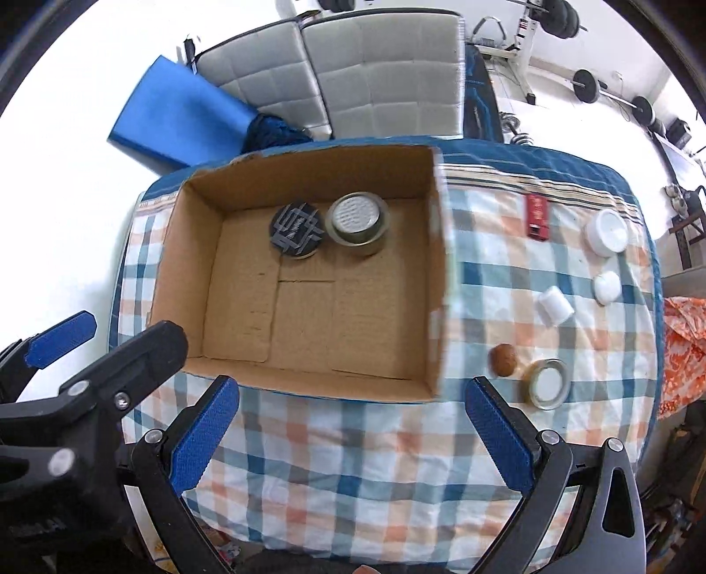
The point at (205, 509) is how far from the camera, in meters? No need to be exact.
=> 0.32 meters
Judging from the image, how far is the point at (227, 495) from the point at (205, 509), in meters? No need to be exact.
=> 0.07 meters
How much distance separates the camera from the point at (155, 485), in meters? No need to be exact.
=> 0.04 meters
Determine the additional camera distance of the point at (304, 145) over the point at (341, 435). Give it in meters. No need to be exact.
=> 0.09 meters
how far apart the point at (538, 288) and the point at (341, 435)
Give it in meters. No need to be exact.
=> 0.32 meters
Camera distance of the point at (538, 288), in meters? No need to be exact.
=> 0.29 meters
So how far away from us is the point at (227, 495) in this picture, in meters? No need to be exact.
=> 0.32 meters
